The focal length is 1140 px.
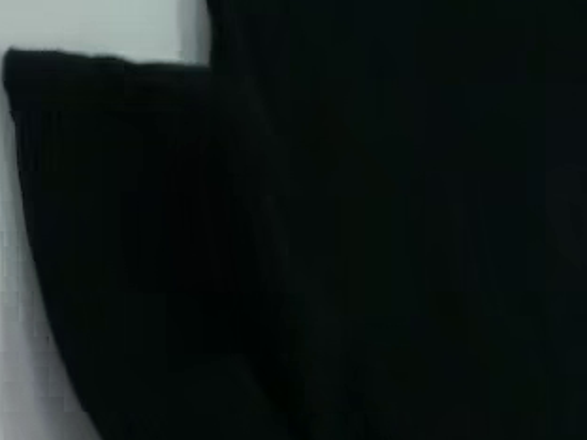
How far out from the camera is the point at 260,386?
0.246 m

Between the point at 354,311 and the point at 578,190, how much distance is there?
14.0 cm

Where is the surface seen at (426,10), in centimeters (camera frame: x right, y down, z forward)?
(4.5, -7.1, 39.2)

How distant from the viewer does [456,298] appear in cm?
31.1

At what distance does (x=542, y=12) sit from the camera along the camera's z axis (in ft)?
1.497

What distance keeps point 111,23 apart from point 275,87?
0.053 meters

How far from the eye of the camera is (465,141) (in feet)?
1.181

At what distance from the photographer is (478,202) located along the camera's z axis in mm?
346

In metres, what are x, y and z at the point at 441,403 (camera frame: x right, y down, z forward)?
(0.035, 0.044, 0.283)

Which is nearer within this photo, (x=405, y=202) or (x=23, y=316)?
(x=23, y=316)

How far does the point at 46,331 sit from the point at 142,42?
0.307 feet

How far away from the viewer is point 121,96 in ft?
0.858

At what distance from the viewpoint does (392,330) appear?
0.287 meters

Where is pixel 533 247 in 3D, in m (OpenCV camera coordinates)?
(0.071, 0.008, 0.353)

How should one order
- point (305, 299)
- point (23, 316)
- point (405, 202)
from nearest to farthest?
point (23, 316) → point (305, 299) → point (405, 202)

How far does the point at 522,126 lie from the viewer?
15.41 inches

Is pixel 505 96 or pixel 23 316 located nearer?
pixel 23 316

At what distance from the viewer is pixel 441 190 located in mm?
335

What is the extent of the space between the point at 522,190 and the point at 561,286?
3.4 centimetres

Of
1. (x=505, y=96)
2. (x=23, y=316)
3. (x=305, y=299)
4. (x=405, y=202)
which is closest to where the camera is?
(x=23, y=316)

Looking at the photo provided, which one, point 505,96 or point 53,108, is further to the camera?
point 505,96

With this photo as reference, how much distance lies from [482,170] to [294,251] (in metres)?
0.102

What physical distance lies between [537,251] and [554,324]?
0.99 inches
